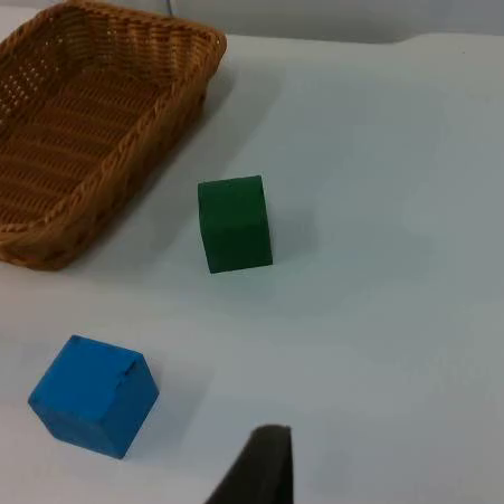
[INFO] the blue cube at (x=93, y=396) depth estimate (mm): 393
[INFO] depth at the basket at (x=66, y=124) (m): 0.621
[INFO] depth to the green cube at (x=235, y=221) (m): 0.483
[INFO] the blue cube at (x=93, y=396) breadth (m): 0.066
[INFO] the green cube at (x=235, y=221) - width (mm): 49
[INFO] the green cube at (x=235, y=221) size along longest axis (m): 0.068
